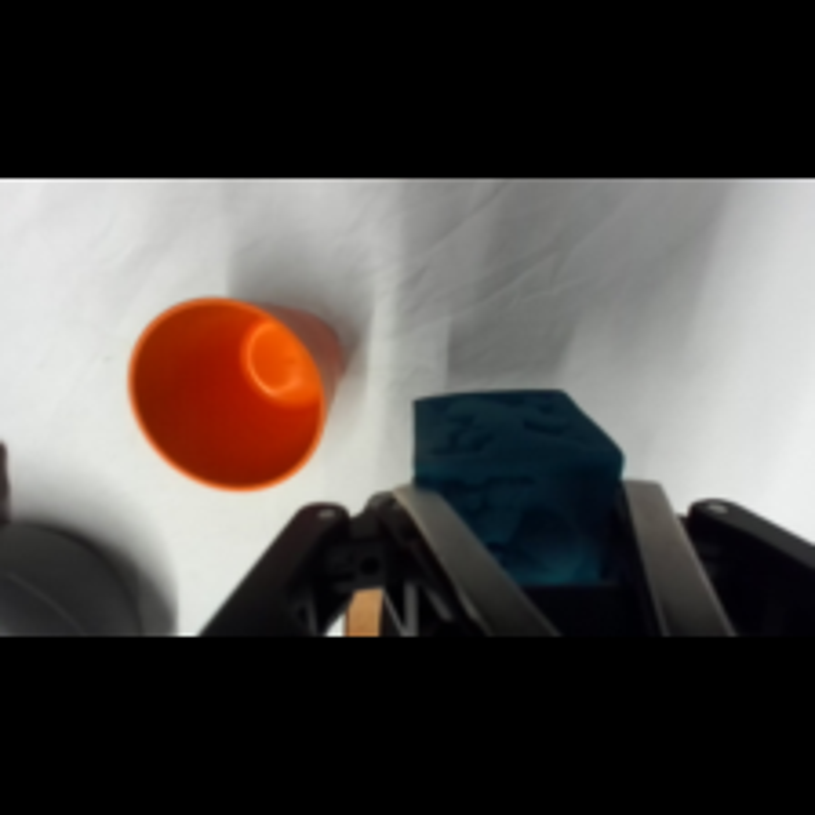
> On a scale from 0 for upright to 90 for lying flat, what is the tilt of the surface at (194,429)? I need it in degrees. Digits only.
9
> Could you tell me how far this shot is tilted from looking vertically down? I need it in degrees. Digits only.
16
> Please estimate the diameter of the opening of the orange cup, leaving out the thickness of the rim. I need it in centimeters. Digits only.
7
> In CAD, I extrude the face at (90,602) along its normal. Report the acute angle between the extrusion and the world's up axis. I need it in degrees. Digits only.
72
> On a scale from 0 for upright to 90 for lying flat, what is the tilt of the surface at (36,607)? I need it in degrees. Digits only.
35
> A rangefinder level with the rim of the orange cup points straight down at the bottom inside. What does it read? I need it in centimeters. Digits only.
8
